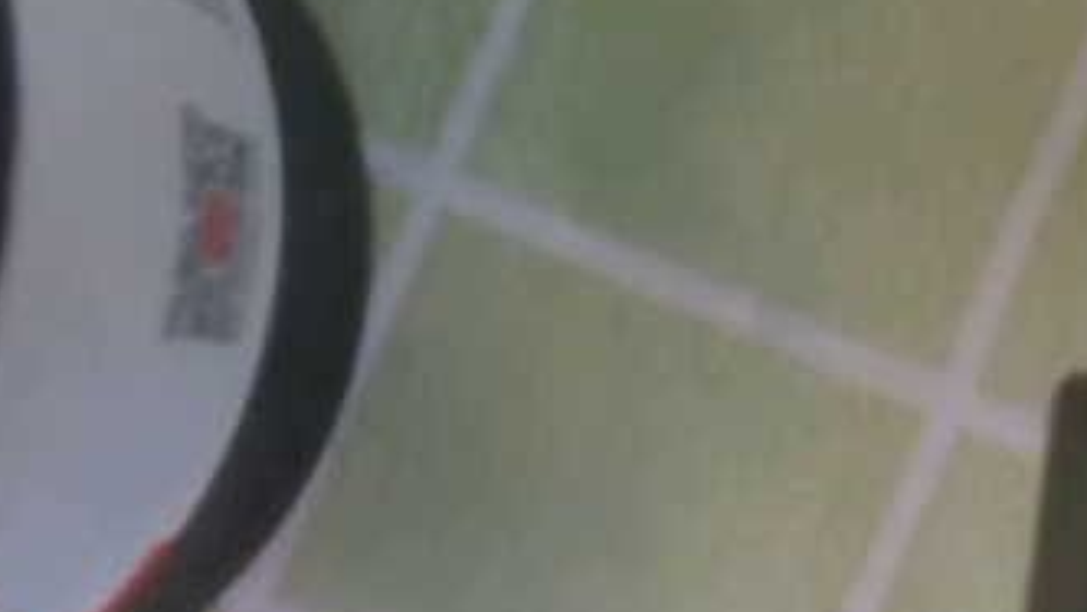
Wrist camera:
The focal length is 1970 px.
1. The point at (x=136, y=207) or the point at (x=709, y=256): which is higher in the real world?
point at (x=136, y=207)
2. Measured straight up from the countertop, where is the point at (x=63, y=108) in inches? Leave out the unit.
2.7
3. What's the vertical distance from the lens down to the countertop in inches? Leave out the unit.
6.9
